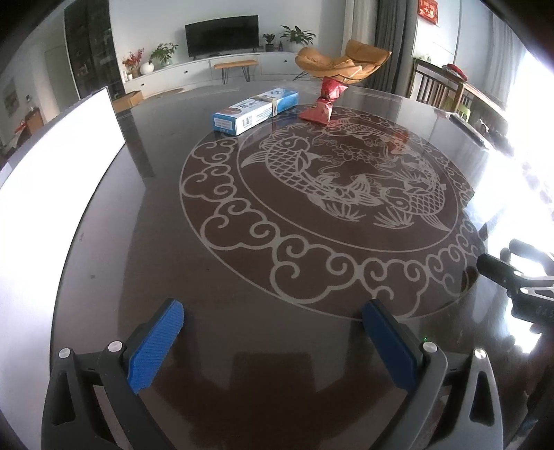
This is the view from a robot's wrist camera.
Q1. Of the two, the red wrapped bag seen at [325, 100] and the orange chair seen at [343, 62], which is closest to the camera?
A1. red wrapped bag

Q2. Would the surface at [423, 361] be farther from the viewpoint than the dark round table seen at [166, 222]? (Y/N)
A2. N

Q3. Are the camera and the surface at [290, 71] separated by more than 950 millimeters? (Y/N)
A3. Y

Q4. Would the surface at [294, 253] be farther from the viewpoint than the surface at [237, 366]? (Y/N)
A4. Y

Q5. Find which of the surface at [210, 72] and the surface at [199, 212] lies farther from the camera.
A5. surface at [210, 72]

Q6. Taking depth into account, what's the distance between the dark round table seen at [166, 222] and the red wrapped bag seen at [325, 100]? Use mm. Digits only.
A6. 254

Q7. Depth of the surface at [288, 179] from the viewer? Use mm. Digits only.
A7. 177

